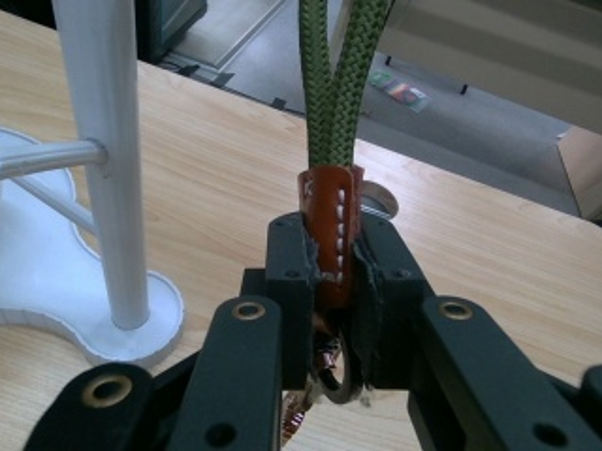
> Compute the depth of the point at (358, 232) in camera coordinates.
Around 3.7 inches.
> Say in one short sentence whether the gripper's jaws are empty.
No, the jaws are holding something.
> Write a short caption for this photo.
Gripper holding a leather-bound green cord
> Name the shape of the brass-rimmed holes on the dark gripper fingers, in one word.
Round
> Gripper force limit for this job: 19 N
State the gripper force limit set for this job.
19 N
